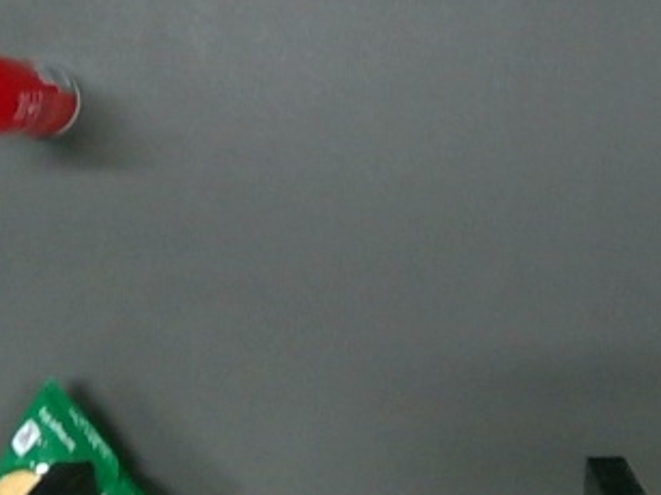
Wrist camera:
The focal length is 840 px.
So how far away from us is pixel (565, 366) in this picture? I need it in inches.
About 22.9 in from the camera.

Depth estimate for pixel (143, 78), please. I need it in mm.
Its depth is about 582 mm.

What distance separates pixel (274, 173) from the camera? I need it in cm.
About 58.6 cm from the camera.

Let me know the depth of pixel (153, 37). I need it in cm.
About 57.8 cm from the camera.

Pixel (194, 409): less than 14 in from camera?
No.

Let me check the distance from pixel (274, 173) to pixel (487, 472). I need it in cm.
Looks like 26.0 cm.

